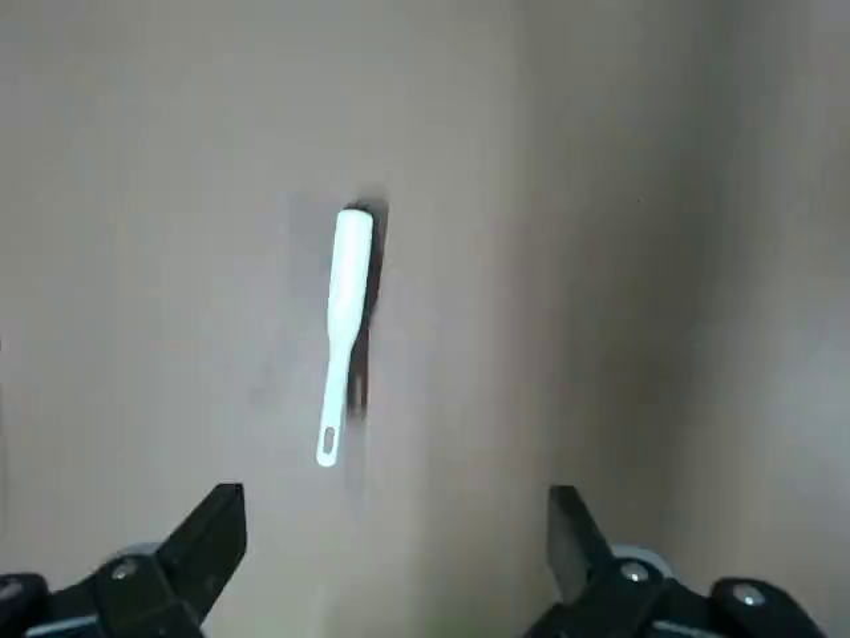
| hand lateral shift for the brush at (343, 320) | 9.2 cm to the left |
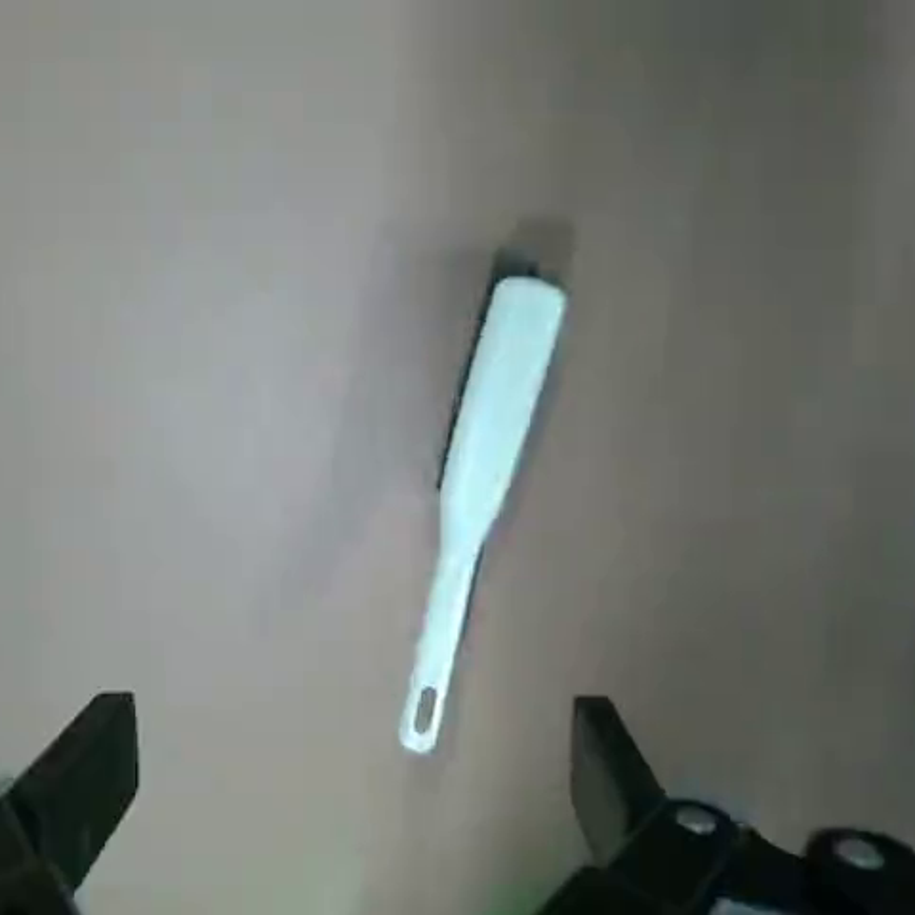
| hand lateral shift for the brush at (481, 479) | 5.3 cm to the right |
